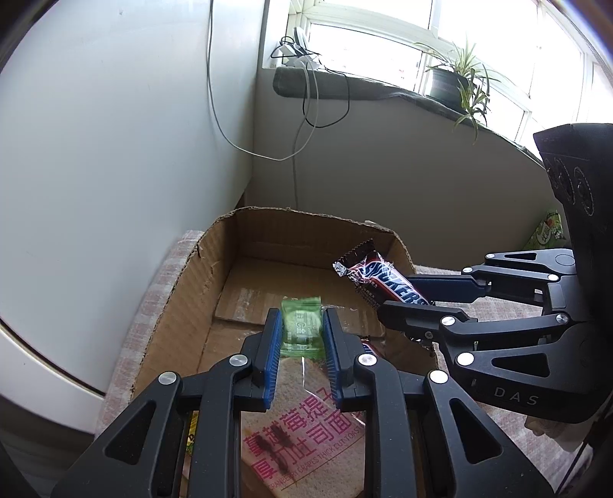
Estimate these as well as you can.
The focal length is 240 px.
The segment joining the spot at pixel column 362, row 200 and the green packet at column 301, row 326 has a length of 590 mm.
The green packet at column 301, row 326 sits 120 mm from the camera.
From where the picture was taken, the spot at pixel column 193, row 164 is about 283 mm away.
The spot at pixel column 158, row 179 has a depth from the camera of 209 mm.
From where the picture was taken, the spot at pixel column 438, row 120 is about 463 mm away.
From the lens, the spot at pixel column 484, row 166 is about 521 mm away.
